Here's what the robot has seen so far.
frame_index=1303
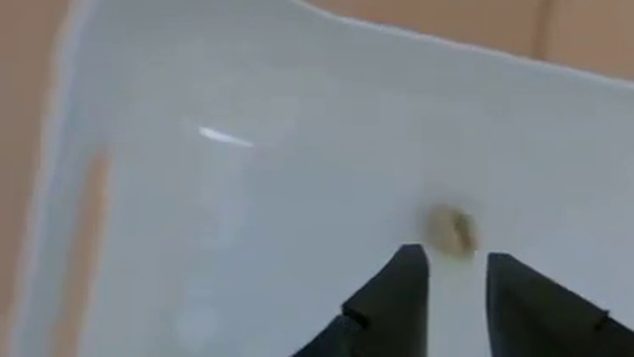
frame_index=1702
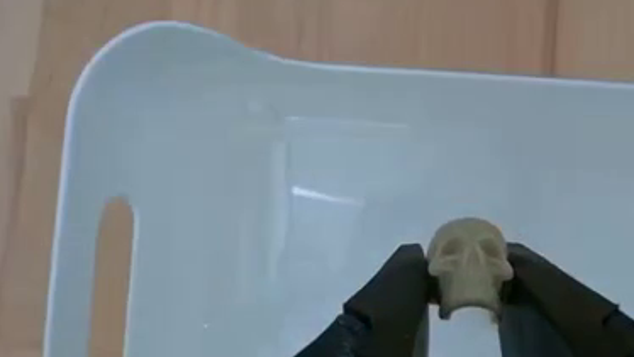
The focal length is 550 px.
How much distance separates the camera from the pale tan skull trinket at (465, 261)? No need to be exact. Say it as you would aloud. Nine centimetres
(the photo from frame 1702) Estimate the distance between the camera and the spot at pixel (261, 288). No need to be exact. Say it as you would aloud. Twenty centimetres
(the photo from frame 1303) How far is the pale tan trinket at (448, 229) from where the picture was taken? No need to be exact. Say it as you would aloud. Nineteen centimetres
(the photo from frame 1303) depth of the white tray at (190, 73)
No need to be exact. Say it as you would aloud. Eighteen centimetres
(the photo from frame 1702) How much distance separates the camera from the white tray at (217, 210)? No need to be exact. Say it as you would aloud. Twenty-one centimetres
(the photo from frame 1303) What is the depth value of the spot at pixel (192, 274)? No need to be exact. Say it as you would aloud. Nineteen centimetres
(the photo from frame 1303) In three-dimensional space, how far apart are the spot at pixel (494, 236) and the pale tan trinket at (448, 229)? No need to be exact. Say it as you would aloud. Two centimetres
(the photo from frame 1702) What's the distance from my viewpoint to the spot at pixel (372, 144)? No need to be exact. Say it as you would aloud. Twenty centimetres
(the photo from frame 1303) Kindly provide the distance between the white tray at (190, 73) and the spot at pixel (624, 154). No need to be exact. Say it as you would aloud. Sixteen centimetres
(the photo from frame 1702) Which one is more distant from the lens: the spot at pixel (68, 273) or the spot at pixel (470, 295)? The spot at pixel (68, 273)
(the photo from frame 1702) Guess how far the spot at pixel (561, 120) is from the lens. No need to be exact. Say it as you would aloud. Nineteen centimetres
